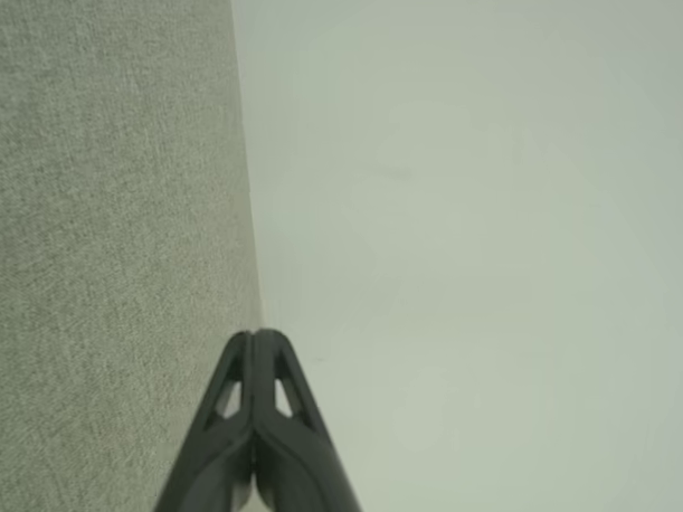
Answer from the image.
**Question:** Give me the depth of the spot at pixel (114, 277). [millimeters]
**Answer:** The spot at pixel (114, 277) sits about 171 mm away.

**Question:** When you look at this picture and think about how far things are from the camera, which would you say is nearer, the spot at pixel (68, 465) or the spot at pixel (198, 105)?
**Answer:** Should be the spot at pixel (68, 465).

**Question:** I'd like to know the distance between the spot at pixel (394, 281) and the spot at pixel (623, 68). [millimeters]
**Answer:** About 275 mm, straight-line.

**Question:** I want to know how far the spot at pixel (508, 207) is from the camera. [millimeters]
**Answer:** Its depth is about 580 mm.

**Question:** Calculate the distance from the spot at pixel (198, 105) to the spot at pixel (68, 465). [millimeters]
**Answer:** Around 175 mm, point to point.

**Question:** From where this photo was taken, how far away is the spot at pixel (432, 372)? [millimeters]
**Answer:** 641 mm from the camera.

